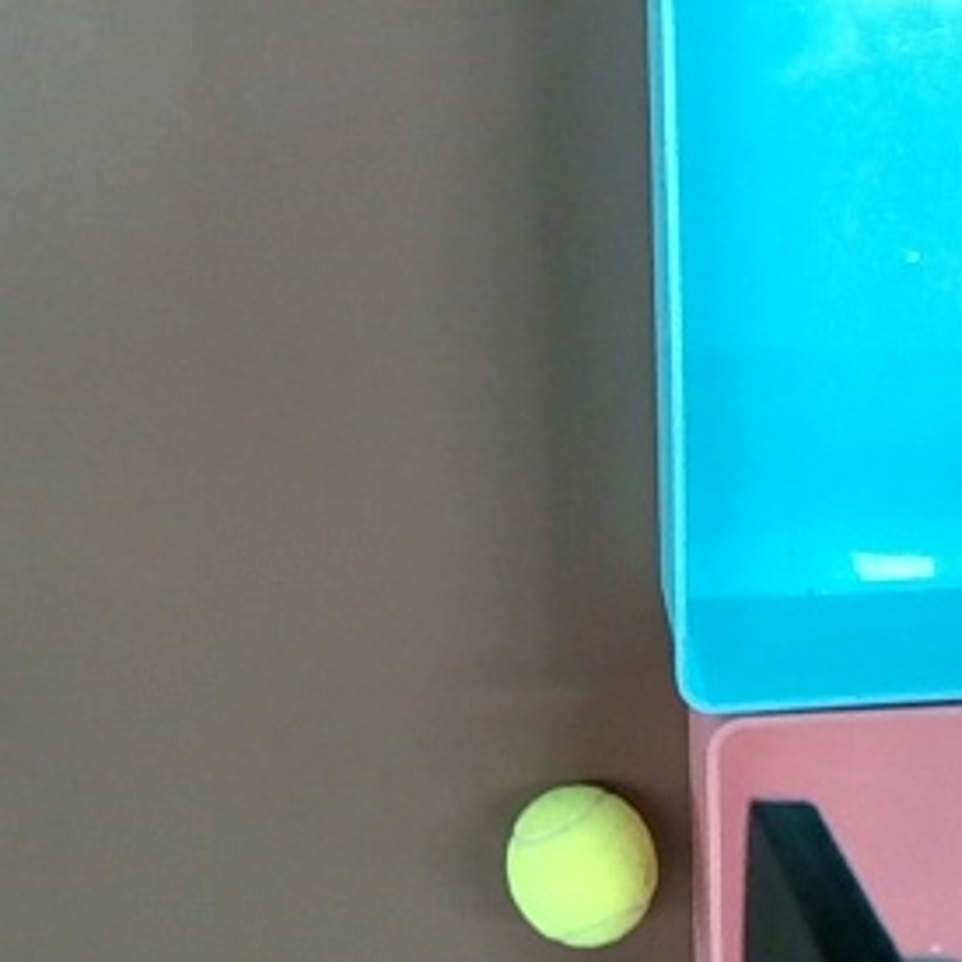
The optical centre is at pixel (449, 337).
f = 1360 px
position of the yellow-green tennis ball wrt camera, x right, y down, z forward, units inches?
(2.3, 8.7, 22.7)
